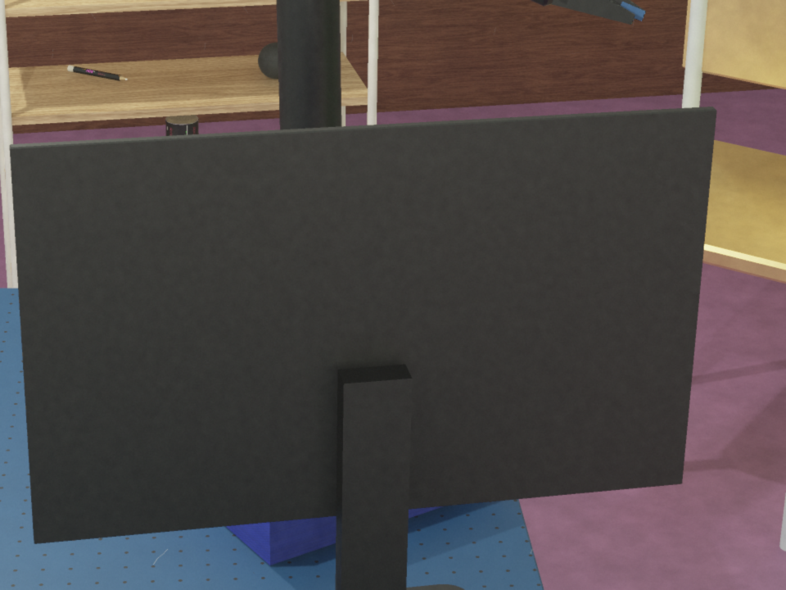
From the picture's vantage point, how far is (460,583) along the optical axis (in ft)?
6.074

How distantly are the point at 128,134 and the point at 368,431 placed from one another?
3098 millimetres

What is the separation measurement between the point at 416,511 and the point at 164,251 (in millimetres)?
511

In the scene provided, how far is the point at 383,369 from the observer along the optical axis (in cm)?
162.0

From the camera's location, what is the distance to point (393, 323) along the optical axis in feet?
5.291

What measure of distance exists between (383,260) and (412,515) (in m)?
0.435

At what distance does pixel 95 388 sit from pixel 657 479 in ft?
1.593

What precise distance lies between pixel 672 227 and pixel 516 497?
0.265 meters

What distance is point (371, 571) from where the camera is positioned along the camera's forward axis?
1674 mm

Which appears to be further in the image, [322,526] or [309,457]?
[322,526]

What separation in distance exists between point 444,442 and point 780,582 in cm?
145.7

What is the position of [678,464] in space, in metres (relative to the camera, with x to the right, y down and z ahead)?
(0.241, 0.143, 1.726)

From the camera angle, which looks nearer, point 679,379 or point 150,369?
point 150,369

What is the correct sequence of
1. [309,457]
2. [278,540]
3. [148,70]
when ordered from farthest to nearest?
1. [148,70]
2. [278,540]
3. [309,457]

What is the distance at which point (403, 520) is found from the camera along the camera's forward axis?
166.0 centimetres

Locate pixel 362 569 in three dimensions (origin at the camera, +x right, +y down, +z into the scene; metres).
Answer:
(-0.025, 0.224, 1.671)

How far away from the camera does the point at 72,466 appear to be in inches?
63.21

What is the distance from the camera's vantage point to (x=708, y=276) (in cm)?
398.1

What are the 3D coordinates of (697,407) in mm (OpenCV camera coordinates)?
(519, 192, 3484)

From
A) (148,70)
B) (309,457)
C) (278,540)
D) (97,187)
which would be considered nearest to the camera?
(97,187)

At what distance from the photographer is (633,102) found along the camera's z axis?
489.4 cm

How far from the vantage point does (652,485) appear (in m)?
1.730

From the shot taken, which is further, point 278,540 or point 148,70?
point 148,70
